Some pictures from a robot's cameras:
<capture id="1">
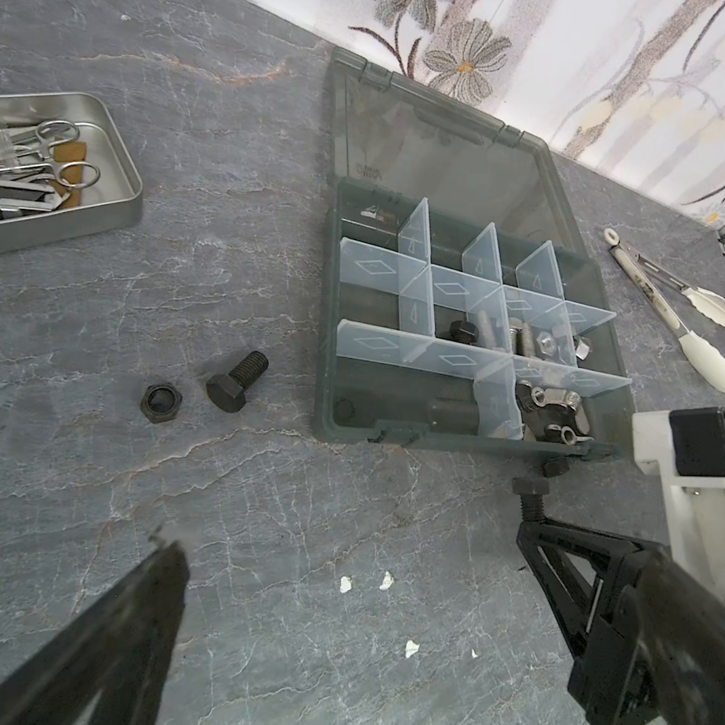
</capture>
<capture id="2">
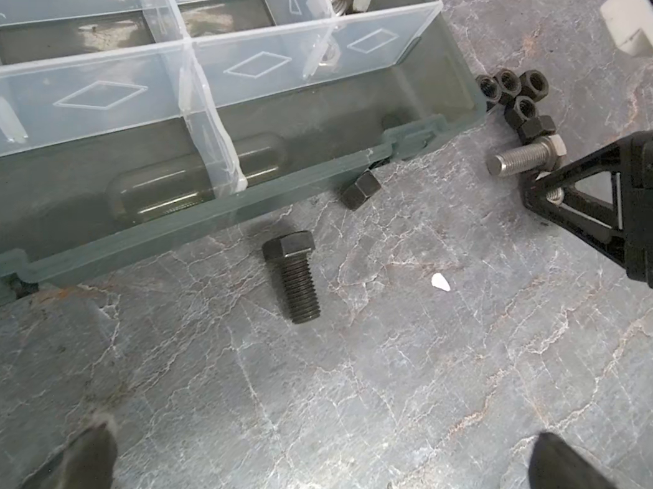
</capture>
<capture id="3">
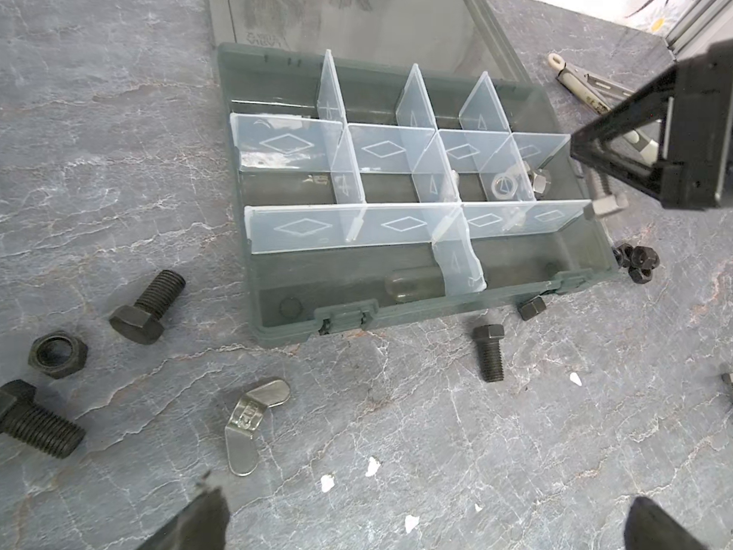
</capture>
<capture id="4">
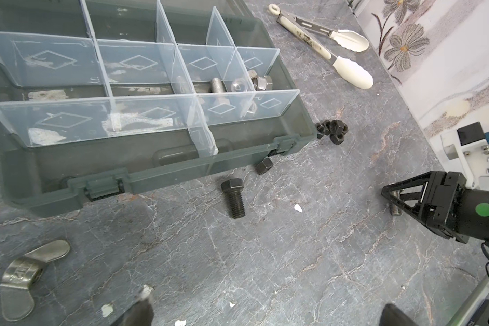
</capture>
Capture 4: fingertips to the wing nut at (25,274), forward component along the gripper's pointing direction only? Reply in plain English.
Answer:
Along where the gripper points, the separation between its tips and the wing nut at (25,274) is 5.9 centimetres.
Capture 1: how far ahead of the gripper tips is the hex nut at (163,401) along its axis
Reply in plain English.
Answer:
Ignoring sideways offset, the hex nut at (163,401) is ahead of the fingertips along the gripper's axis by 17.1 centimetres.
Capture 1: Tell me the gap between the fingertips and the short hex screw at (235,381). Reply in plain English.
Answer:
The short hex screw at (235,381) lies roughly 22.7 centimetres from the fingertips.
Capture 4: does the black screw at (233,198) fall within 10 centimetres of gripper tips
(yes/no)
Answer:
no
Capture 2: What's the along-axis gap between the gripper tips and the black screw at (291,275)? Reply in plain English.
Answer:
The approach-axis offset between the TCP and the black screw at (291,275) is 10.5 centimetres.
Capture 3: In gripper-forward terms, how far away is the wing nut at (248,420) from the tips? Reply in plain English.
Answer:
In the gripper's forward direction, the gap from the tips to the wing nut at (248,420) measures 11.0 centimetres.
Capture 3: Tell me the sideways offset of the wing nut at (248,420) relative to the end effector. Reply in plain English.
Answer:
The lateral shift required before the jaws line up with the wing nut at (248,420) is 9.8 centimetres to the left.
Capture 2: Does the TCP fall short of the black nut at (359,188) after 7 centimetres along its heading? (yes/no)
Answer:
yes
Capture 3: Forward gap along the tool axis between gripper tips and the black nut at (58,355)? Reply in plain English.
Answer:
The remaining forward travel before the fingers are even with the black nut at (58,355) is 11.8 centimetres.
